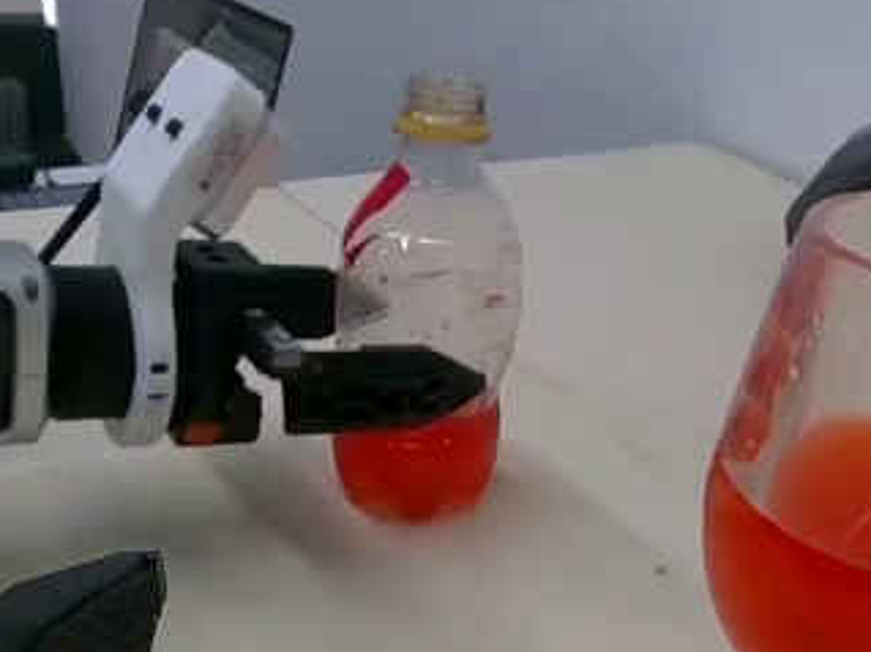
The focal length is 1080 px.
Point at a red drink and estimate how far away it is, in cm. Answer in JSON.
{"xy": [410, 476], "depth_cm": 39.7}
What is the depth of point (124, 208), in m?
0.33
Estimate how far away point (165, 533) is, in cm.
40.4
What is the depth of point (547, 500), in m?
0.45
